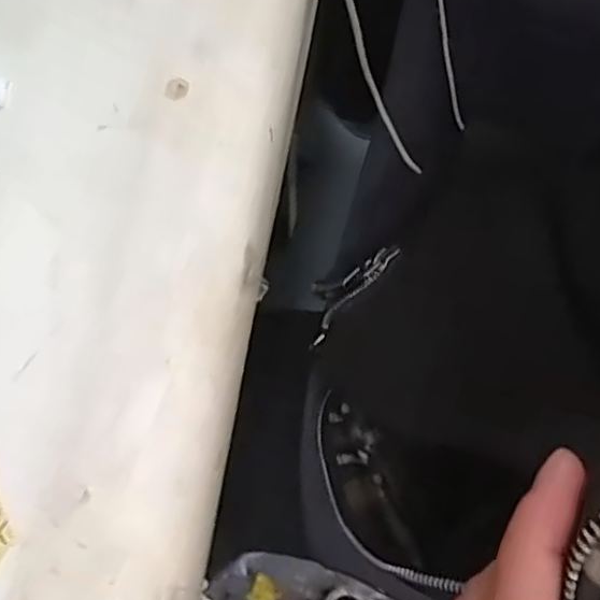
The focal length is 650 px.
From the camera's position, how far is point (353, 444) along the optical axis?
0.339 m

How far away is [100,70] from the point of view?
21.7 cm

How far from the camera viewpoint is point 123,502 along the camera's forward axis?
0.638ft

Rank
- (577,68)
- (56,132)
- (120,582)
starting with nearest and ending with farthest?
(120,582), (56,132), (577,68)

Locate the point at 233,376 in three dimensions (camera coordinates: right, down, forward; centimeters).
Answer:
(-2.0, 2.3, 20.6)

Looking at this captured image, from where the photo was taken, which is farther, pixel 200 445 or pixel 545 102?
pixel 545 102

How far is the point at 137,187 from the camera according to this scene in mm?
206

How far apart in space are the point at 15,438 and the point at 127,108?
0.353 ft

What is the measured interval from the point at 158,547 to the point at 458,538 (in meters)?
0.144

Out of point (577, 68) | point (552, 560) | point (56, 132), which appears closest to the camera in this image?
point (552, 560)

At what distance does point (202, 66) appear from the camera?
21.5 cm

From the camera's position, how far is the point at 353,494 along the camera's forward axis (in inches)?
12.50

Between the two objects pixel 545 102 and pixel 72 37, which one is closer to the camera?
pixel 72 37

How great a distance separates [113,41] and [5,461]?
13.8cm

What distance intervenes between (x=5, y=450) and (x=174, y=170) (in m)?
0.096

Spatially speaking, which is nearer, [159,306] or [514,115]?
[159,306]

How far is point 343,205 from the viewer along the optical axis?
61.3 centimetres

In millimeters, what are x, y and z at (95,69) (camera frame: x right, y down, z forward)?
(-69, -78, 217)

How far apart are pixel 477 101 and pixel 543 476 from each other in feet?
0.946

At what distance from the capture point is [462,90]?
39.7 centimetres

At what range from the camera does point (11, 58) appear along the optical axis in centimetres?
21.6

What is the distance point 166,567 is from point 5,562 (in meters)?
0.044

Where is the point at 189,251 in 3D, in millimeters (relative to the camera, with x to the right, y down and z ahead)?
(-34, -16, 203)
